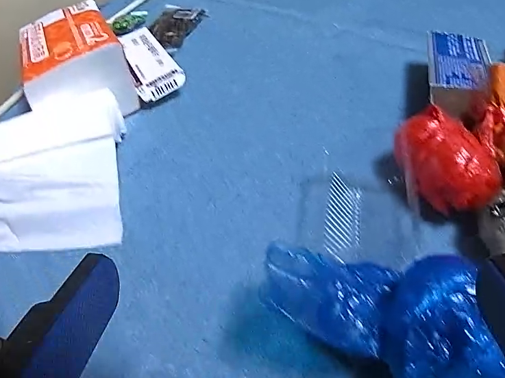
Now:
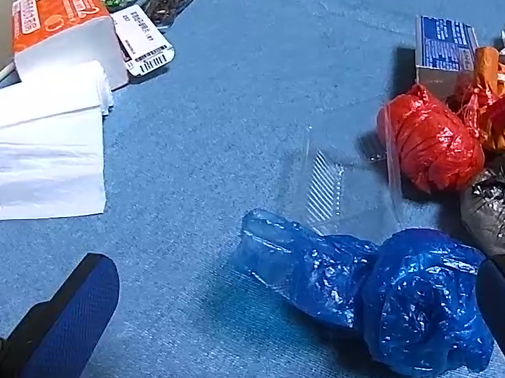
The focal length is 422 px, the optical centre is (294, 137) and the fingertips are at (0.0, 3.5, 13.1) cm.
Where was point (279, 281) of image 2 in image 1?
[304, 314]
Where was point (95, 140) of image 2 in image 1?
[109, 169]
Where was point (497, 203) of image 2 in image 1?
out of view
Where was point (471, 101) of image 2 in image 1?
[486, 120]
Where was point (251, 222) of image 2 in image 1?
[274, 254]
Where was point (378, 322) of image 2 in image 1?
[403, 350]
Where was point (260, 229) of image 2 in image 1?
[282, 262]
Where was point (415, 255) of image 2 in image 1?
[437, 283]
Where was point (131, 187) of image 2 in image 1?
[148, 217]
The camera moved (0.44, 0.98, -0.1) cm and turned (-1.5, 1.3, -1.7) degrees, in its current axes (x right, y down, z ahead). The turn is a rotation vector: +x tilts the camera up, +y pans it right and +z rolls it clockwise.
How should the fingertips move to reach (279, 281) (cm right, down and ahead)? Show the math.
Same point in image 1: (304, 314)
Lens distortion: too large to triangulate
Depth ≈ 16.2 cm
Right of the camera ≈ -0.6 cm
Down from the camera ≈ 5.8 cm
Offset = (right, down, depth) - fingertips = (-0.6, 5.8, 16.2) - (0.0, 3.5, 13.1) = (-0.6, 2.3, 3.1) cm
Is that point where the fingertips would close? no
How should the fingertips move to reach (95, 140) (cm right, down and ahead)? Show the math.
Same point in image 1: (109, 169)
Lens distortion: too large to triangulate
Depth ≈ 27.0 cm
Right of the camera ≈ -13.8 cm
Down from the camera ≈ 0.2 cm
Offset = (right, down, depth) - fingertips = (-13.8, 0.2, 27.0) - (0.0, 3.5, 13.1) = (-13.8, -3.3, 13.9) cm
Is that point where the fingertips would close? no
